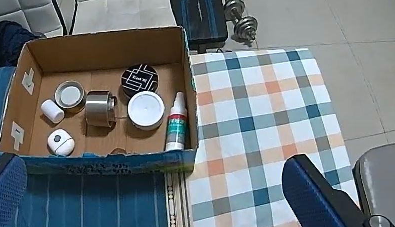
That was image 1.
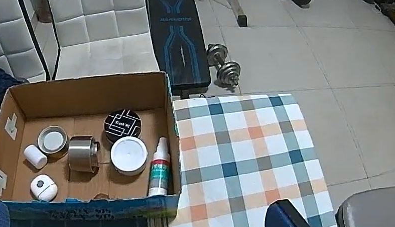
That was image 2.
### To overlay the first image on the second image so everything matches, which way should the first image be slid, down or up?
Down.

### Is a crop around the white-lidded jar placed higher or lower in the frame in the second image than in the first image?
Lower.

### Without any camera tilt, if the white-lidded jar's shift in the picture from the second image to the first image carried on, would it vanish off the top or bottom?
Top.

